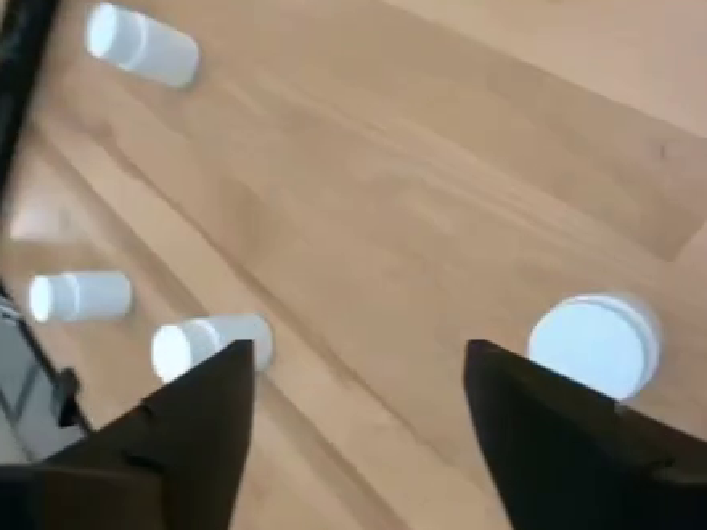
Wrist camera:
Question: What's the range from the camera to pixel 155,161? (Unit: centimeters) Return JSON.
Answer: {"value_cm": 41.2}

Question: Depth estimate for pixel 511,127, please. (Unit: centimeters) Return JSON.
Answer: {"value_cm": 26.3}

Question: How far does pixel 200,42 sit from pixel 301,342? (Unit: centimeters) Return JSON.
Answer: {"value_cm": 23.8}

